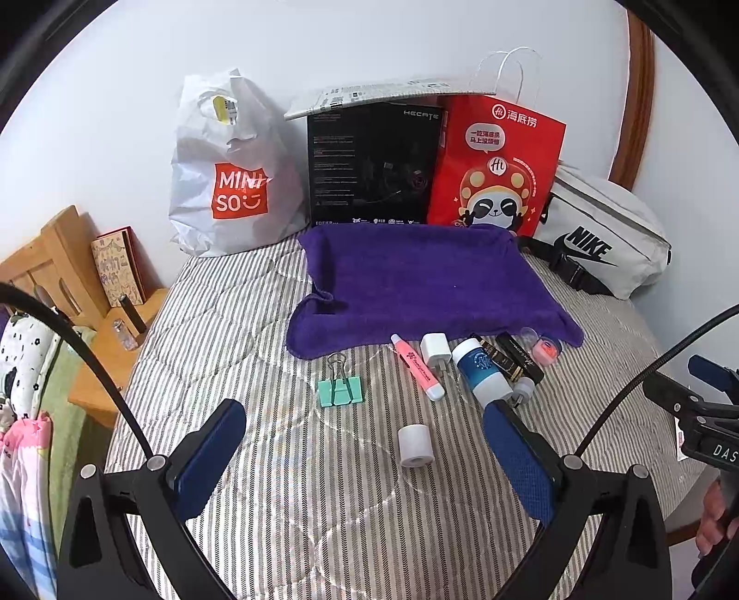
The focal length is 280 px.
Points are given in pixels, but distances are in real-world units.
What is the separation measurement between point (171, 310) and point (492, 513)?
0.46 meters

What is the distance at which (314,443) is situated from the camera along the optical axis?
9.46 inches

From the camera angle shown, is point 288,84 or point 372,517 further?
point 288,84

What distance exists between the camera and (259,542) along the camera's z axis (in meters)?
0.17

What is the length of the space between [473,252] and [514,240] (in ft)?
0.27

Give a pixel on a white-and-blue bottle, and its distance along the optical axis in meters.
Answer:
[481,369], 0.265 meters

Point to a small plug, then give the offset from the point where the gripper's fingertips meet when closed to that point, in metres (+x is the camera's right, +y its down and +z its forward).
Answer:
(524,391), offset (0.169, 0.041, 0.128)

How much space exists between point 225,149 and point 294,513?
39.4cm

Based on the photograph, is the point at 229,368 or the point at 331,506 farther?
the point at 229,368

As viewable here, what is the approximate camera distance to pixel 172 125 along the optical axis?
0.37 m

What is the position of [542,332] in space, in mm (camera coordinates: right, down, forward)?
(244, 16, 334)

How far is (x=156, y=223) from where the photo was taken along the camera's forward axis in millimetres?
522

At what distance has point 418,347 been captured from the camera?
0.32 meters

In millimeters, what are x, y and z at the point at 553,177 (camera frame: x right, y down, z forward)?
(353, -268, 395)

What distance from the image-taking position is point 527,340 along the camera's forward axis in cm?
33.3

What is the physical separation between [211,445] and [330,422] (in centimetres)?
19.0

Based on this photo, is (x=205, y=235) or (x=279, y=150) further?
(x=205, y=235)

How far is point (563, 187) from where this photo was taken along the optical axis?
1.305ft

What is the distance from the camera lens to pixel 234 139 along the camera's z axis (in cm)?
26.4
